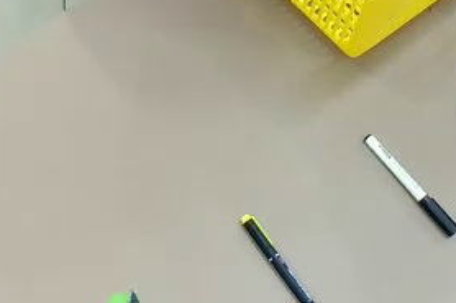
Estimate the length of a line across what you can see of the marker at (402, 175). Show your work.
Actual size ≈ 13.7 cm
Edge pixels: (366, 136), (455, 233)
Apparent size = √((455 - 366)² + (233 - 136)²) = 132 px
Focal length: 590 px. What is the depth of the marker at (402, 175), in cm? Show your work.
Depth = focal length × actual size / apparent size = 590 × 13.7 / 132 = 61.2 cm
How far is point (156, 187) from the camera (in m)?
0.55
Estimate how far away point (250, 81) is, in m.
0.63
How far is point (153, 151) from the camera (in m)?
0.57
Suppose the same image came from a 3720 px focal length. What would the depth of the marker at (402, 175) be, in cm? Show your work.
Depth = focal length × actual size / apparent size = 3720 × 13.7 / 132 = 386.1 cm
